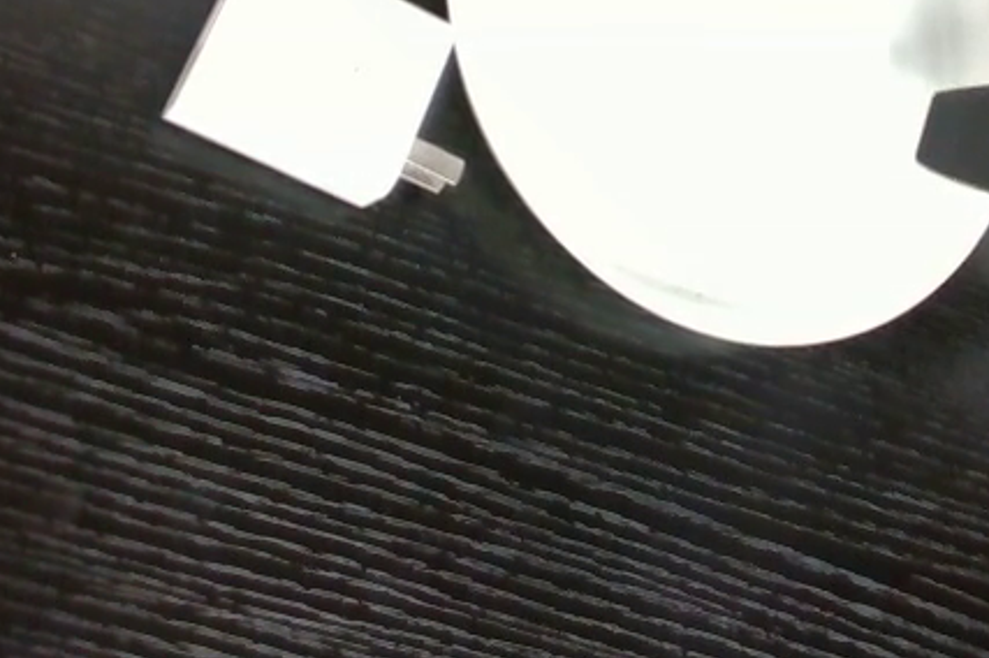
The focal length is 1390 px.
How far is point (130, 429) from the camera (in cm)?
32.2
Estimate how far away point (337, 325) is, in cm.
34.8
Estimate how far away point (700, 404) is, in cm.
38.7
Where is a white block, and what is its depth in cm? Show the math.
Location: (313, 70)
Edges: (210, 22), (421, 122)
Apparent span = sqrt((421 - 210)^2 + (122 - 22)^2) = 233 px
True span ≈ 5.4 cm
Distance from the camera = focal length * true span / apparent span = 1390 * 5.4 / 233 = 32.2 cm
